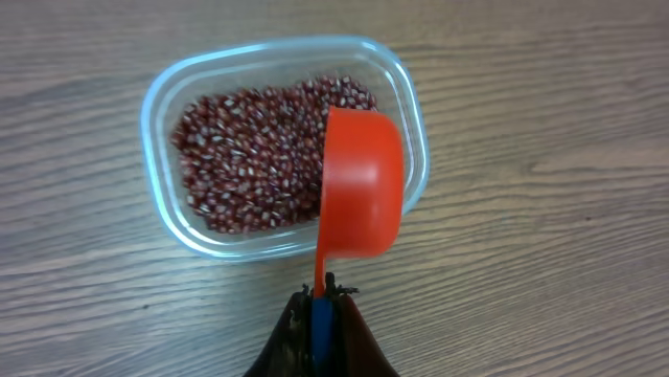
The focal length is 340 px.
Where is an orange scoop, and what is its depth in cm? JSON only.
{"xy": [363, 162], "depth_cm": 11.0}
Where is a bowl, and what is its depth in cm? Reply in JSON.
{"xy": [275, 62], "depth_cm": 19.8}
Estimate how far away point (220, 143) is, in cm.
21.1
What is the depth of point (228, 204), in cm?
20.7
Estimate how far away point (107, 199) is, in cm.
23.3
